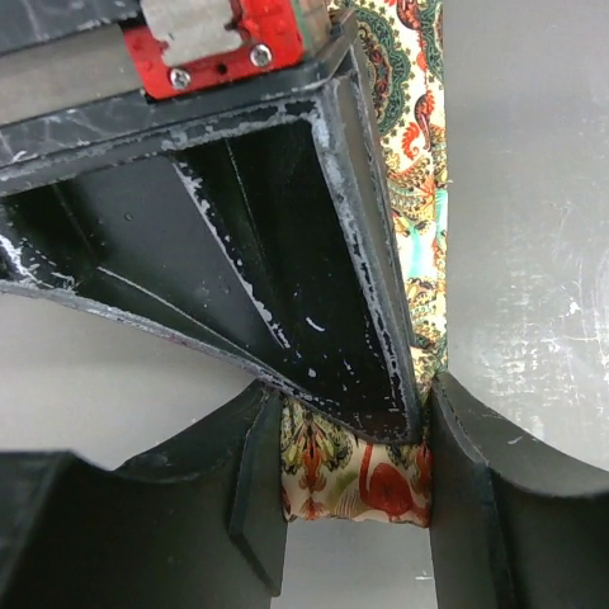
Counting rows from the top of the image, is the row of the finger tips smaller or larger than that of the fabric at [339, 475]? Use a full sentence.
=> The row number is smaller for the finger tips.
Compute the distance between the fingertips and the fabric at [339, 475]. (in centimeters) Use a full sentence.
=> From the end effector fingertips to the fabric it is 3.7cm.
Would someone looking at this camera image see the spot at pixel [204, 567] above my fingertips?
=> No.
